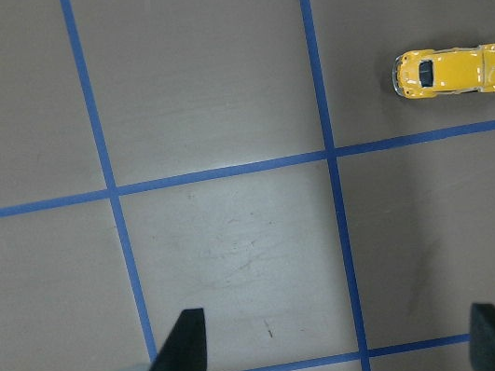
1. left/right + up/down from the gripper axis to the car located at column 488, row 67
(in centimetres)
Right: 17.2 cm, then up: 12.2 cm.
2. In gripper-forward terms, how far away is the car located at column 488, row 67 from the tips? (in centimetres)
~27.7 cm.
